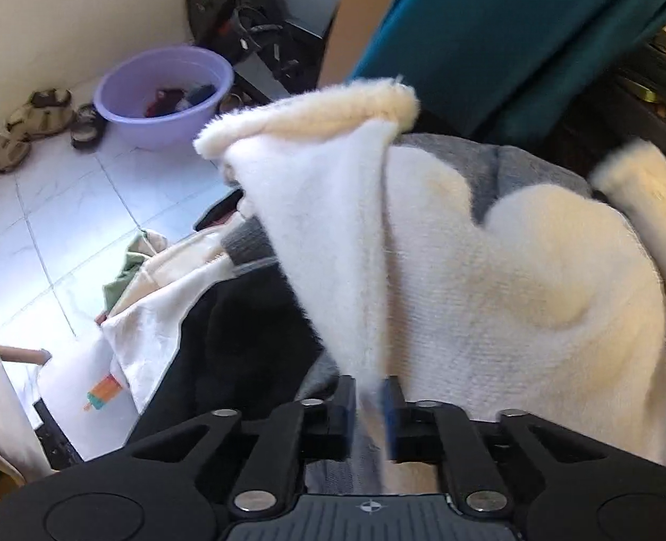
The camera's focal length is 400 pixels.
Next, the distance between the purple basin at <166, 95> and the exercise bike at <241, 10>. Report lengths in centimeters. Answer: ~51.7 cm
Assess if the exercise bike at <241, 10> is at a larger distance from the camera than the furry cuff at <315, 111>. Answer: Yes
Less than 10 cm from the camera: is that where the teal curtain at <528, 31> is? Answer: No
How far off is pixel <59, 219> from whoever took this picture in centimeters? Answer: ~94.4 cm
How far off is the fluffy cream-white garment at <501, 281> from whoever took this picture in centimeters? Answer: ~17.7 cm
